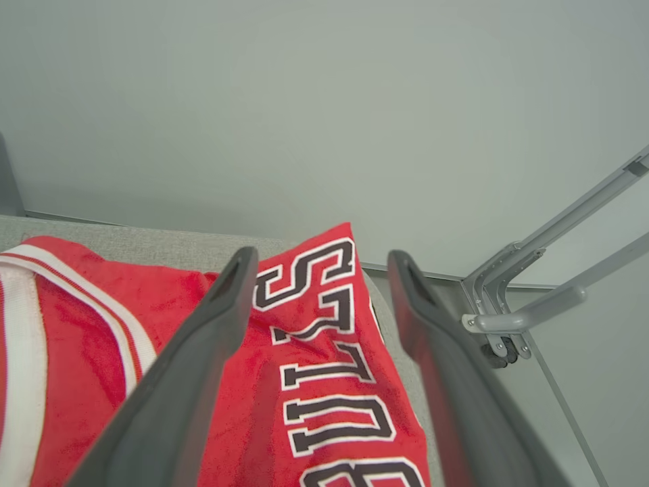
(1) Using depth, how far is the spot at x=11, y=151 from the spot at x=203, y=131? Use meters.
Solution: 0.241 metres.
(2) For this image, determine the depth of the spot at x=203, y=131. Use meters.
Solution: 0.436 metres.
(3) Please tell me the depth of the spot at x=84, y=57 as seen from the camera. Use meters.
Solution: 0.337 metres.
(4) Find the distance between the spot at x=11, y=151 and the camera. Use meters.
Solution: 0.401 metres.
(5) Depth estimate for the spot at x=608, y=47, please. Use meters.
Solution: 0.421 metres.
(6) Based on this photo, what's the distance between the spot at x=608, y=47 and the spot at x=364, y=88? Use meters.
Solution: 0.334 metres.
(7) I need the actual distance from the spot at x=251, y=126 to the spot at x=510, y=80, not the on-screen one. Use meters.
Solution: 0.365 metres.
